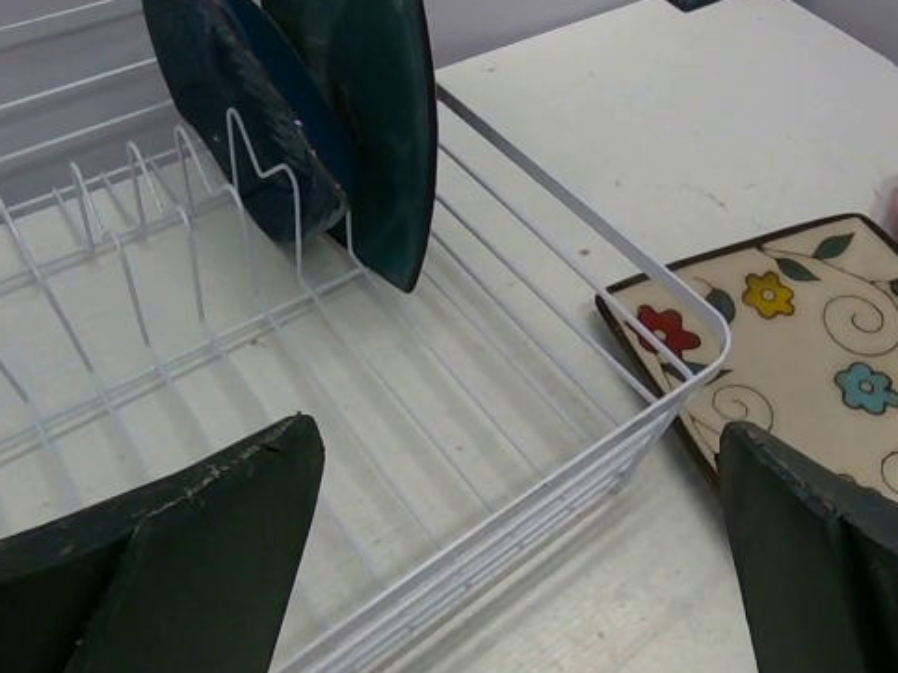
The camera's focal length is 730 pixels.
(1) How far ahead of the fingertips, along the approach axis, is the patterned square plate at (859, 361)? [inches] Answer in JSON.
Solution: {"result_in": 7.4}
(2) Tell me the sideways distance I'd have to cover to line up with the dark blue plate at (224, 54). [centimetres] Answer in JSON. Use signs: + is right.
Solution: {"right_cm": -15.1}
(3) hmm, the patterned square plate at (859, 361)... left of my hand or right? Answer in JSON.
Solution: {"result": "right"}
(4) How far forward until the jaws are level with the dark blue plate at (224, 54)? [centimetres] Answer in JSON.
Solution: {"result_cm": 25.2}
